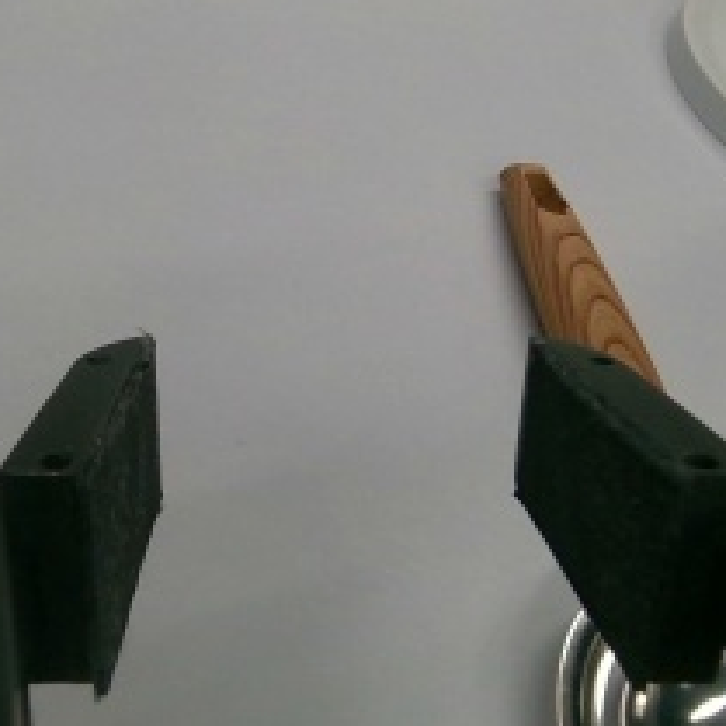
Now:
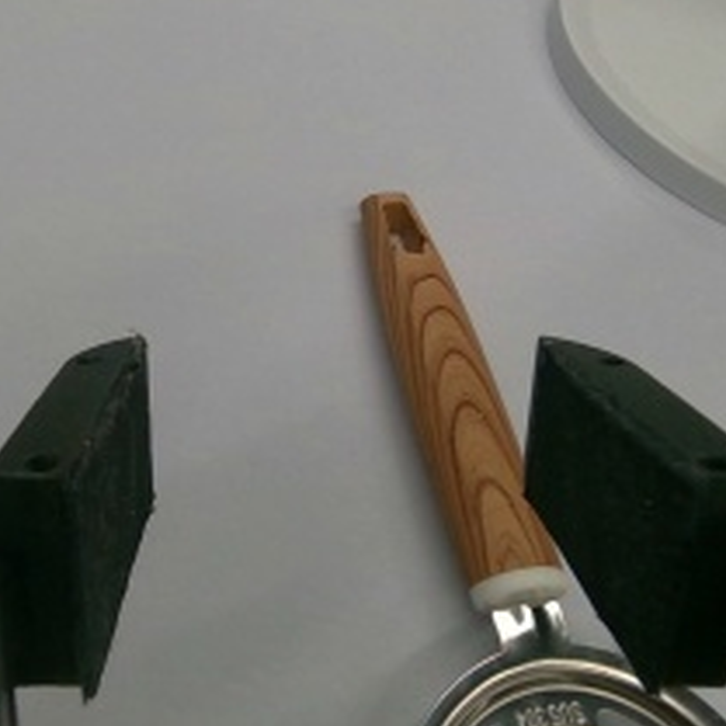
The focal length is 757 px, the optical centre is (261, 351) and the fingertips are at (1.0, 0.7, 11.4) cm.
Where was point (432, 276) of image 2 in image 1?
[575, 234]
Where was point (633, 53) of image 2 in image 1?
out of view
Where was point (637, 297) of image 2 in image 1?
out of view
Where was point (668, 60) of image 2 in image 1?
out of view
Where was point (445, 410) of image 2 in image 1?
[594, 345]
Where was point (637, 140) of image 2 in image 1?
out of view
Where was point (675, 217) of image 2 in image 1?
out of view
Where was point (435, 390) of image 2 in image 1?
[584, 327]
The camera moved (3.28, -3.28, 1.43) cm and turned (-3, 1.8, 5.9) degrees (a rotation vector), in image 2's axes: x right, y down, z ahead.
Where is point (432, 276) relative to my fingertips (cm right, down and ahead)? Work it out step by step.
In image 1: (575, 234)
Lens distortion: small
With the camera's turn undone = (575, 234) rotated by (3, -1.8, -5.9) degrees = (535, 164)
Shift in y = 164 - 276 = -112 px
Pixels from centre = 164 - 351 = -187 px
Depth = (focal length * move down - pixels from centre * move ahead) / shift = (757 * (-3.28) - (-187) * 1.43) / (-112) = (-2482.96 - (-267.41)) / (-112) = -2215.55 / (-112) = 19.8 cm
Right of the camera = (x - centre x) * depth / focal length = (432 - 261) * 19.8 / 757 = 4.5 cm
Down from the camera = (y - centre y) * depth / focal length = (276 - 351) * 19.8 / 757 = -2.0 cm
Offset = (right, down, depth) - fingertips = (4.5, -2.0, 19.8) - (1.0, 0.7, 11.4) = (3.5, -2.7, 8.4) cm
Between the fingers? no
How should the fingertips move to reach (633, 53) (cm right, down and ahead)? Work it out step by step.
In image 1: out of view, so can't triangulate
Depth by eye ≈ 27.6 cm
Right of the camera ≈ 13.7 cm
Down from the camera ≈ -11.0 cm
Offset = (right, down, depth) - fingertips = (13.7, -11.0, 27.6) - (1.0, 0.7, 11.4) = (12.7, -11.7, 16.2) cm
Between the fingers? no
